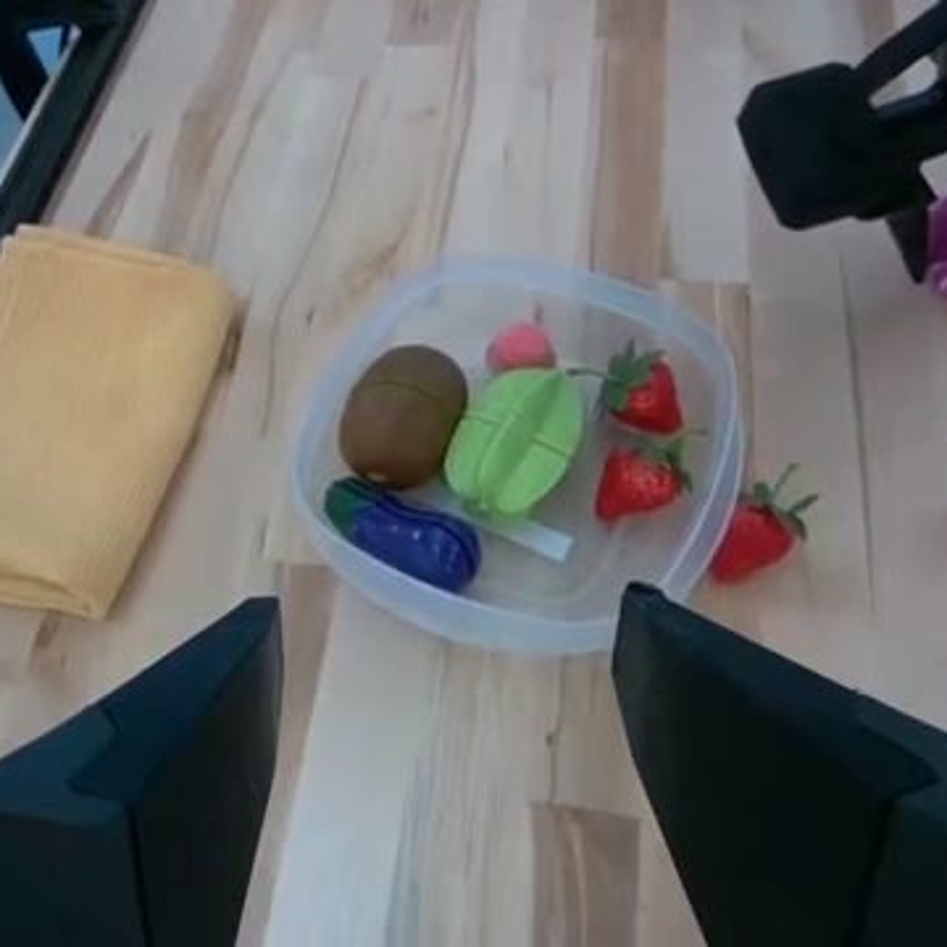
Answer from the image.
1. Is the robot hand farther left than the green fruit @ (522, 424)? Answer yes or no.
Yes
2. Is the dark purple eggplant within 300 millimetres of the gripper's fingertips by straight-line distance? Answer yes or no.
Yes
3. gripper goes 200 millimetres forward, fingertips past the green fruit @ (522, 424)? Answer yes or no.
No
